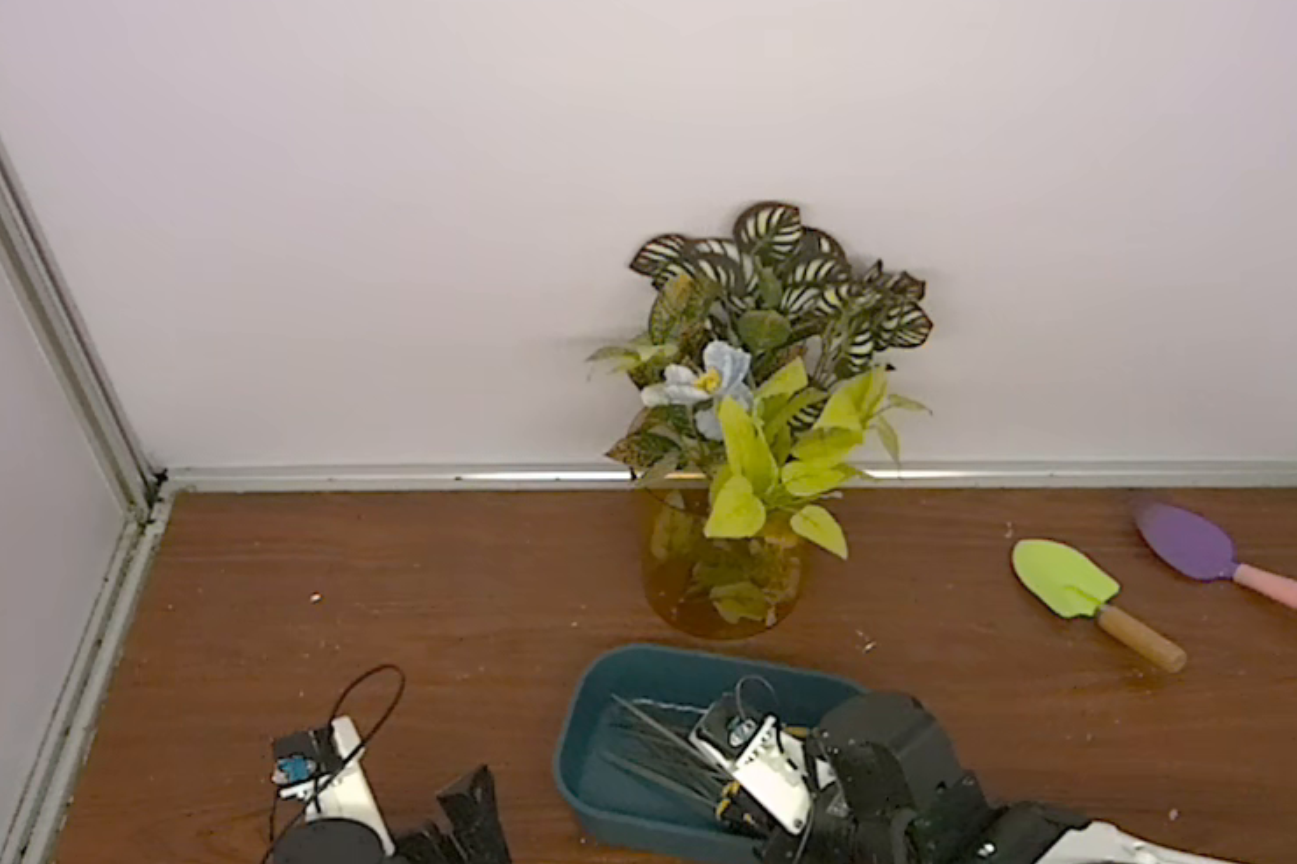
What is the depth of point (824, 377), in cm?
105.2
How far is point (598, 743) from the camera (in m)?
1.042
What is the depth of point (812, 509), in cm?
92.1
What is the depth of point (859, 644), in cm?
111.7
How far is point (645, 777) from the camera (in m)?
1.022
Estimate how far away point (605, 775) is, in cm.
102.8
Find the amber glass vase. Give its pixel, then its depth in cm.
(721, 591), 112.2 cm
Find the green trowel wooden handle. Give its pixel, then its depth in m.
(1066, 579), 1.161 m
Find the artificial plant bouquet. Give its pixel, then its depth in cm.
(763, 379), 98.7 cm
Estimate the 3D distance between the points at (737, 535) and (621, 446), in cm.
15.6
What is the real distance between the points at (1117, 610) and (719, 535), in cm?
42.8
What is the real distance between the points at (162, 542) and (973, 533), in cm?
77.2
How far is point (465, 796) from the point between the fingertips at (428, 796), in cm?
9.7
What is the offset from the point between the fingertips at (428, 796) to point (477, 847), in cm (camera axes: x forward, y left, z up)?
-8.7, -4.7, -1.8
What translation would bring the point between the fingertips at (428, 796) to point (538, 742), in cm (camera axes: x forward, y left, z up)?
9.1, -6.7, 2.7
